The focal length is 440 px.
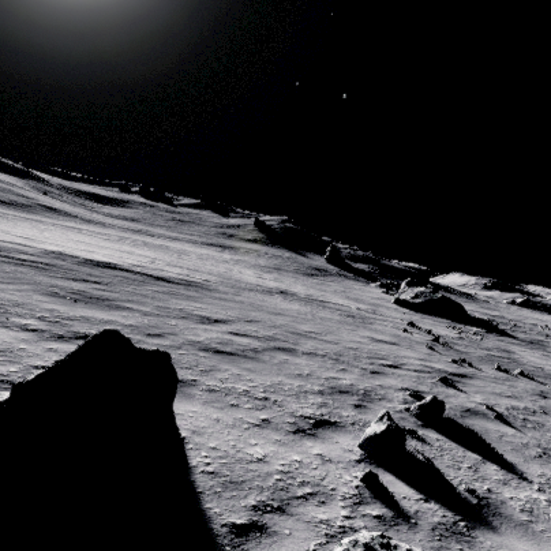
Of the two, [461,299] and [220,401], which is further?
[461,299]

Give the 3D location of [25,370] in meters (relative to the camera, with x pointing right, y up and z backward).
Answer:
(-2.98, -1.16, -5.24)

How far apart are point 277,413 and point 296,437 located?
2.25 ft

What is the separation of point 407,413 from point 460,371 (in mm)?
5777

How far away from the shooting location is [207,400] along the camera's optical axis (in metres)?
5.60

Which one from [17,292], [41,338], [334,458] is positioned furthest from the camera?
[17,292]

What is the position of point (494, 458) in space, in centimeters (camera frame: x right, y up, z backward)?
(314, -263, -581)

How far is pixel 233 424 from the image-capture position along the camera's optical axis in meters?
4.98

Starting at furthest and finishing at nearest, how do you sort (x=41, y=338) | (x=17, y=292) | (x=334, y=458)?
(x=17, y=292), (x=41, y=338), (x=334, y=458)

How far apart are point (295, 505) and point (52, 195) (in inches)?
3067

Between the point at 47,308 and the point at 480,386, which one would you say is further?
the point at 480,386

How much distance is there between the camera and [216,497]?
341 cm

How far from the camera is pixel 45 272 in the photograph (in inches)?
493

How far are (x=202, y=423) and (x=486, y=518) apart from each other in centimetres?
314

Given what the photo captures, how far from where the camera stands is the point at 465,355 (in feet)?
49.6

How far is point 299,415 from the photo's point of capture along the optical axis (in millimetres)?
5806

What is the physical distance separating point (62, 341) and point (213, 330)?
3763 mm

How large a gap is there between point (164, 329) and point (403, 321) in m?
16.2

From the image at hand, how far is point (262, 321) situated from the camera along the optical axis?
41.7 feet

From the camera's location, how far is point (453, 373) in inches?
452

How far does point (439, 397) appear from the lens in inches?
337

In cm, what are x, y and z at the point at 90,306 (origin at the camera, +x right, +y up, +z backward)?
(-398, -73, -964)

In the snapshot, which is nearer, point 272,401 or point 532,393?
point 272,401
